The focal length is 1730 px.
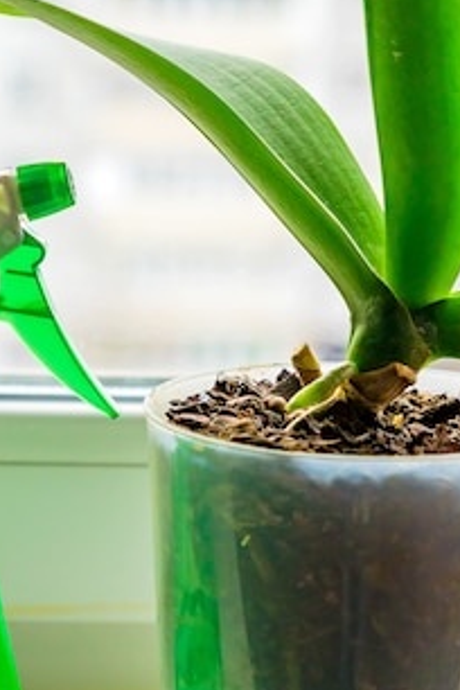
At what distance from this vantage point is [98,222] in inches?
29.9

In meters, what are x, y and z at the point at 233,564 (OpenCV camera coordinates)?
(0.00, 0.07, 0.52)

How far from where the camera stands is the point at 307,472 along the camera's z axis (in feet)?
1.66

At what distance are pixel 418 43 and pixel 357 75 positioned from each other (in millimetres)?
235

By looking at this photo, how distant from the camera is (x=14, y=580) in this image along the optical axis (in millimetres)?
733

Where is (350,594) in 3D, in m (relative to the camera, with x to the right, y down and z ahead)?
(0.04, 0.07, 0.51)

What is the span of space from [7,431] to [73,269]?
3.4 inches

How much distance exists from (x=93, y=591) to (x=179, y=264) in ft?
0.48

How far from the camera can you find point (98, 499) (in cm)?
73

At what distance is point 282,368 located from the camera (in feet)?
2.04

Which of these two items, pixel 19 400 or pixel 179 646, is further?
pixel 19 400

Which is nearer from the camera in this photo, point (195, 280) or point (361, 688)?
point (361, 688)

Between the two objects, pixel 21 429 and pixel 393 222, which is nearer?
pixel 393 222

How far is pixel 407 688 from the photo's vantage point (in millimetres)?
523

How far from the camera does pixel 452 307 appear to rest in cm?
55

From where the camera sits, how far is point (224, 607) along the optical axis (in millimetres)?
529

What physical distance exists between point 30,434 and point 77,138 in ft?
0.43

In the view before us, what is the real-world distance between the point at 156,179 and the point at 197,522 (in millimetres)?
260

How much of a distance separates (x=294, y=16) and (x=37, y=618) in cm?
28

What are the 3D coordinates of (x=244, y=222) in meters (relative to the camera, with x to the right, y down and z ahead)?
(0.01, -0.05, 0.76)

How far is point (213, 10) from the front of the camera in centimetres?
75
